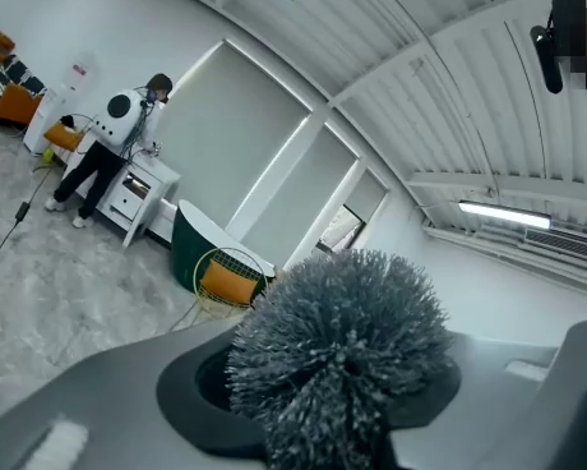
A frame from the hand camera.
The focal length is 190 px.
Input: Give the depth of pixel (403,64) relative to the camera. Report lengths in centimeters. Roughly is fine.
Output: Around 102 cm
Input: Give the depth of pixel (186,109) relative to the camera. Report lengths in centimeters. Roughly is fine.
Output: Around 183 cm
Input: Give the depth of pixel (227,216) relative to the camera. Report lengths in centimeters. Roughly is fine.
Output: Around 236 cm
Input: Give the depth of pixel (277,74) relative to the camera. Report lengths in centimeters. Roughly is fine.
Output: Around 191 cm
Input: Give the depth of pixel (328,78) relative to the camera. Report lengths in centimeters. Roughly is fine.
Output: Around 185 cm
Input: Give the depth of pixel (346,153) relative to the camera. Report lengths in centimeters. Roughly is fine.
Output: Around 257 cm
